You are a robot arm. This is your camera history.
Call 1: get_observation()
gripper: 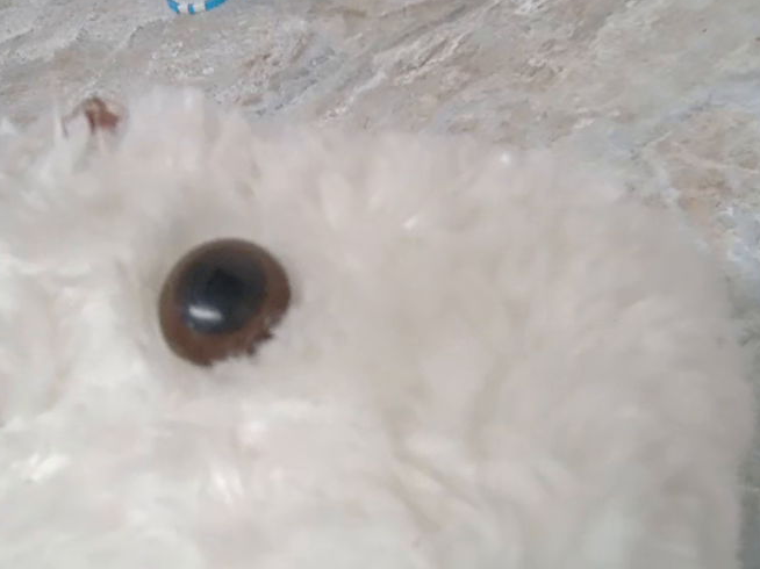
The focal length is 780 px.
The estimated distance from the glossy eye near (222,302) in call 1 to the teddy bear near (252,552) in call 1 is 0.028m.
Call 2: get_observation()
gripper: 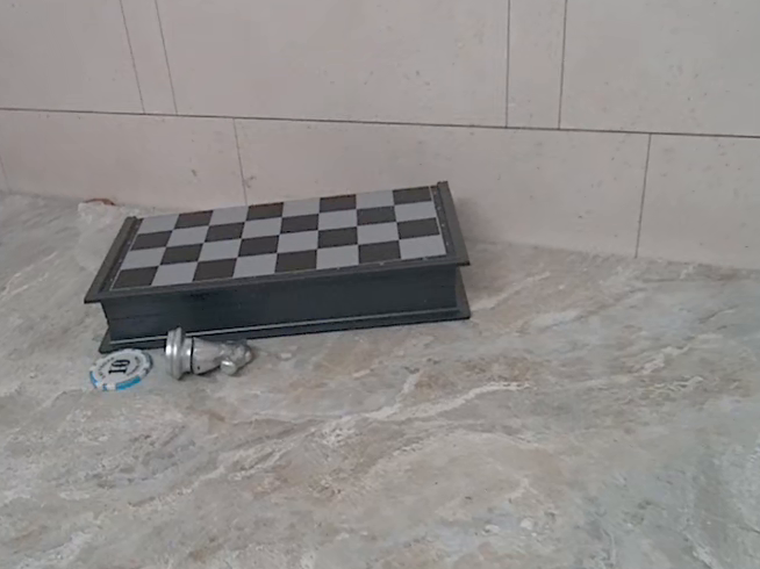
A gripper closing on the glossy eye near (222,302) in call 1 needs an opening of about 0.016m.
